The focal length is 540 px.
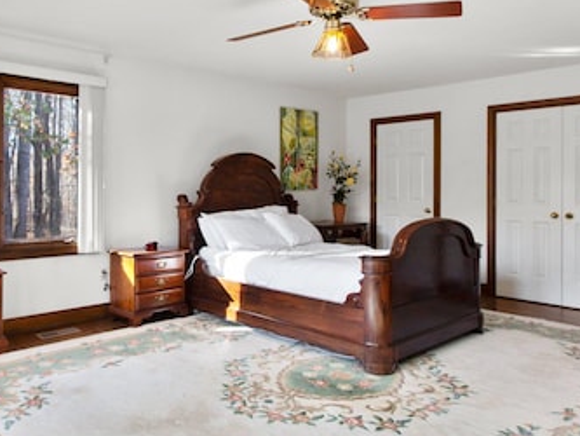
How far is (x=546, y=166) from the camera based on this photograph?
5982 mm

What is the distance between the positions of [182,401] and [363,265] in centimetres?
145

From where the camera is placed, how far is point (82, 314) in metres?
4.55

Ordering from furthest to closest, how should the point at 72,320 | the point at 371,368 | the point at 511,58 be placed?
the point at 511,58, the point at 72,320, the point at 371,368

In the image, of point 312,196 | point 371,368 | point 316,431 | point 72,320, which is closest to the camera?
point 316,431

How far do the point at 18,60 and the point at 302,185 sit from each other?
3.69m

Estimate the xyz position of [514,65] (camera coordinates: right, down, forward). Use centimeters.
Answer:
(214, -150, 564)

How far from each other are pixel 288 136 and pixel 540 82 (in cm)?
263

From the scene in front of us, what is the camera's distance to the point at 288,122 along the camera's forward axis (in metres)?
6.50

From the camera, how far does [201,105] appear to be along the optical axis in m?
5.48

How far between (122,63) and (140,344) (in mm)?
2543

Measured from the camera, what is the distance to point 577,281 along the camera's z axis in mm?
5868

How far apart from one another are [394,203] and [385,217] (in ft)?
0.70

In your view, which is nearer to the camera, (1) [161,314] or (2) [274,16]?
(2) [274,16]

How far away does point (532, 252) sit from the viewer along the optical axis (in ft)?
20.1

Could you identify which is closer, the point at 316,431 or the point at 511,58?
the point at 316,431

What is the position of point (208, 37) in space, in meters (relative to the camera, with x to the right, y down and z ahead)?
(-0.67, -1.47, 4.27)

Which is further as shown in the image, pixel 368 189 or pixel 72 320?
pixel 368 189

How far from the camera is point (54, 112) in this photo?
171 inches

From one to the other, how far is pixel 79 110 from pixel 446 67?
11.8 feet

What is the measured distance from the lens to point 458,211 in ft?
21.5

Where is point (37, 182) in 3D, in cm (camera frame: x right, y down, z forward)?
(-213, -30, 425)

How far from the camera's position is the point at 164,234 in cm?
520
